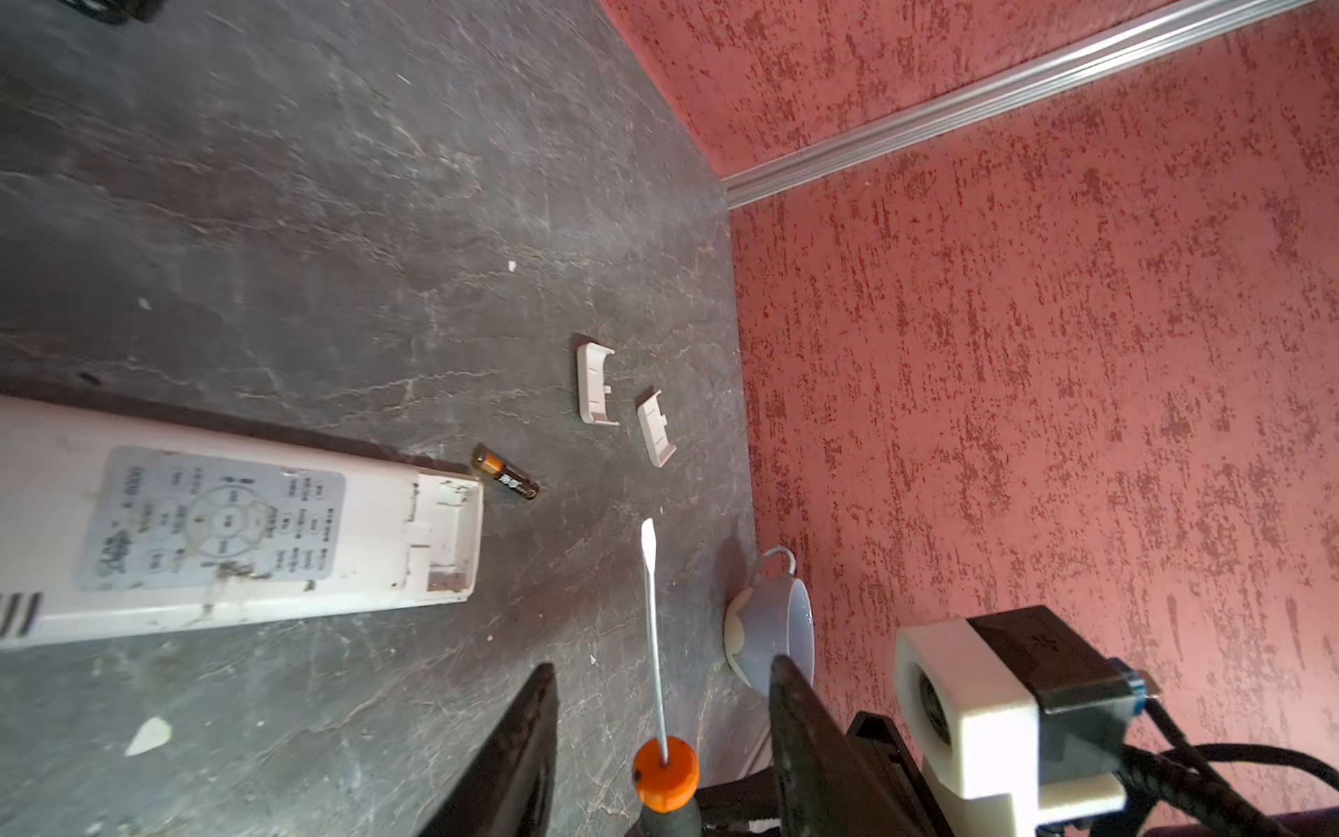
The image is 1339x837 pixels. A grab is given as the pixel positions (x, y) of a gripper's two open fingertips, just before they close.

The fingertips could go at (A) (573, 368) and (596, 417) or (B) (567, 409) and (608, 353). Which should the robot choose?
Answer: B

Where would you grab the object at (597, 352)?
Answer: [[585, 333], [589, 439]]

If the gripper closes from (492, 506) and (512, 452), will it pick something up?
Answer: Yes

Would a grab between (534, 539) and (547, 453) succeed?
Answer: No

